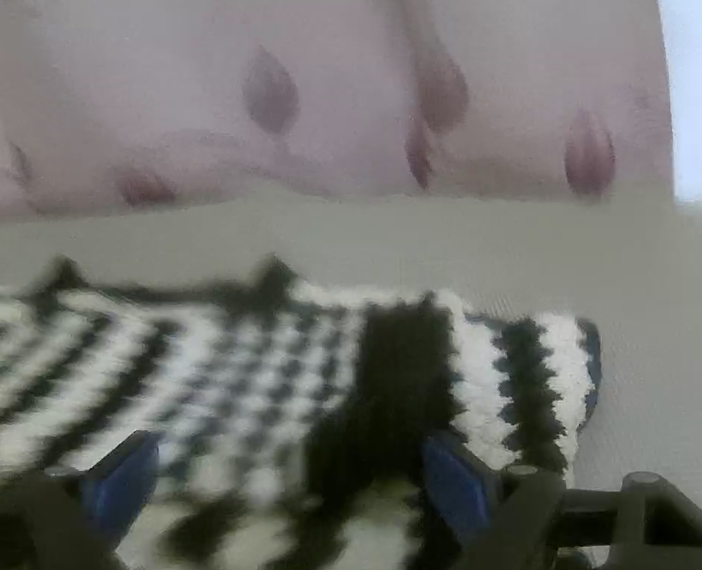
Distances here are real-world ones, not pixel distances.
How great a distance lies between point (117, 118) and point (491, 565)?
1.741 feet

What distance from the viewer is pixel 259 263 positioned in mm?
397

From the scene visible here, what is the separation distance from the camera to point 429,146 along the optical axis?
0.493 meters

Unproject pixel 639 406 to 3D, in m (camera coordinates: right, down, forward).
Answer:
(0.137, 0.055, 0.234)

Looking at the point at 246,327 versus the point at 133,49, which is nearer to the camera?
the point at 246,327

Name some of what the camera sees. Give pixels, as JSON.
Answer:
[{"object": "mat", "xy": [405, 377]}]

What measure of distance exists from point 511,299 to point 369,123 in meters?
0.241

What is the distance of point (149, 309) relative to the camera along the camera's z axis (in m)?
0.317

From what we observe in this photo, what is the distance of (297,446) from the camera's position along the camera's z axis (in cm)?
20.1

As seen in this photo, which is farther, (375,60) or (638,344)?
(375,60)

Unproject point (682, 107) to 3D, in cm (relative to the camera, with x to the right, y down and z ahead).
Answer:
(32.9, -17.3, 45.9)

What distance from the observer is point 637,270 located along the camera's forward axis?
358 mm

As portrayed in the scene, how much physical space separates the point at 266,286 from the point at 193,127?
9.88 inches

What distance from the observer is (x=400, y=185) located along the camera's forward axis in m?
0.522

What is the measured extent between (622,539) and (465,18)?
0.433 m

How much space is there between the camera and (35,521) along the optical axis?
6.6cm

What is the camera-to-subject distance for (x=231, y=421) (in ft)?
0.714

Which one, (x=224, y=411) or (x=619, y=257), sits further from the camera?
(x=619, y=257)
